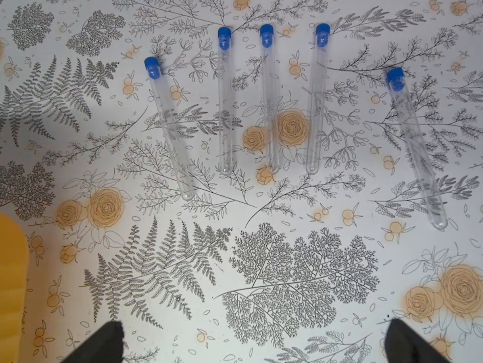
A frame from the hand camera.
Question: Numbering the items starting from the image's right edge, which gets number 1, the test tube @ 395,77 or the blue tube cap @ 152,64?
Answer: the test tube

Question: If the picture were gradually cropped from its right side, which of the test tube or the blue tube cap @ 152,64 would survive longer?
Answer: the blue tube cap

